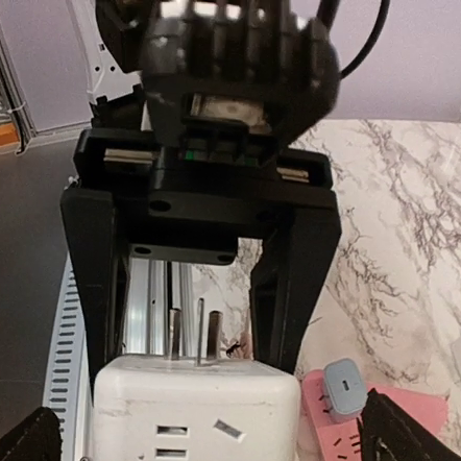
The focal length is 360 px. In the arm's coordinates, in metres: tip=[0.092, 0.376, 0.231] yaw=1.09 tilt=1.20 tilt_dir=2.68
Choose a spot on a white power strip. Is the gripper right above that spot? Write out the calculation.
White power strip: at (185, 432)
Spot straight below the gripper: (205, 430)
Offset right in the image ≈ -0.004 m
Offset up in the image ≈ -0.002 m
Image right, in the arm's axes = (cos(yaw), sin(yaw)) = (cos(1.09), sin(1.09)) = (0.462, 0.887)
Image up, in the arm's axes = (-sin(yaw), cos(yaw)) = (-0.887, 0.462)
Move = offset right × image right + offset up × image up = -0.004 × (0.462, 0.887) + (-0.002) × (-0.887, 0.462) = (0.000, -0.004) m
Target = tip + move = (0.092, 0.376) + (0.000, -0.004) = (0.092, 0.372) m
Distance to move = √(0.000² + (-0.004)²) = 0.004 m
Lined up (within 0.02 m)? 0.004 < 0.02, so yes
